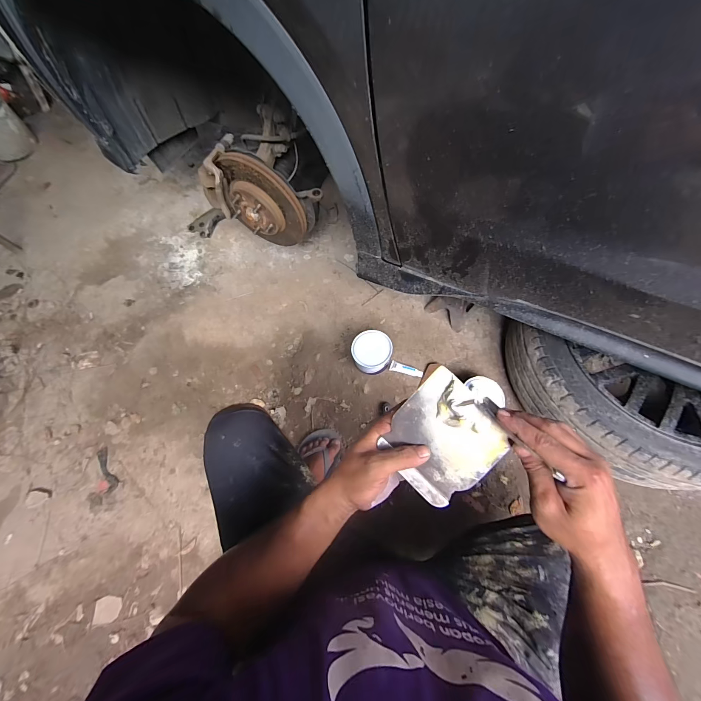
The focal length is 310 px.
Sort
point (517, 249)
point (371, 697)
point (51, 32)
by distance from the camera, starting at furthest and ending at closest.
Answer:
point (51, 32) > point (517, 249) > point (371, 697)

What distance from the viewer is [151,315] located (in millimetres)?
1218

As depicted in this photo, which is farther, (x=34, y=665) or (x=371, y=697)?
(x=34, y=665)

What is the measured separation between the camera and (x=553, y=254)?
1.503 ft

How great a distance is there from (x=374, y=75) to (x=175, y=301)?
3.691 feet

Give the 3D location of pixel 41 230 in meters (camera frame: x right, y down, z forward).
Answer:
(-1.413, -0.549, 1.414)

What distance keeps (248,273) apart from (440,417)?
1.115m

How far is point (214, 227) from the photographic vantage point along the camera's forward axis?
1.368 m

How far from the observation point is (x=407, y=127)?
40.6 cm

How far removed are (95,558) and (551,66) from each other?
4.461 ft

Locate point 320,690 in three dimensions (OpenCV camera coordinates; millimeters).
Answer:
(-20, 223, 203)

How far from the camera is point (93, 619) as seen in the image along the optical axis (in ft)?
2.645

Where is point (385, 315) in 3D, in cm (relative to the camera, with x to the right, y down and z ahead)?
(12.4, -12.7, 110.5)

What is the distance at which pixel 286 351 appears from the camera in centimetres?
108.8

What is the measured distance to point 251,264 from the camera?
1.269 metres

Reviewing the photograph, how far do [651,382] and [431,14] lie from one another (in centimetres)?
82.8

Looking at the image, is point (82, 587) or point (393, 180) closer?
point (393, 180)

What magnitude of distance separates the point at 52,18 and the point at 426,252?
0.922 meters

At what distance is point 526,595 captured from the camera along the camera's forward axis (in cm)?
51.3

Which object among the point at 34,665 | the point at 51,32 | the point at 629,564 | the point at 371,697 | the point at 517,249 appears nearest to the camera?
the point at 371,697

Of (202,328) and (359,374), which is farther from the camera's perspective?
(202,328)

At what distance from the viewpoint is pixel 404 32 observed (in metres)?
0.328

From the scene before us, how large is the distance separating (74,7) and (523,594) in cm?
145.6
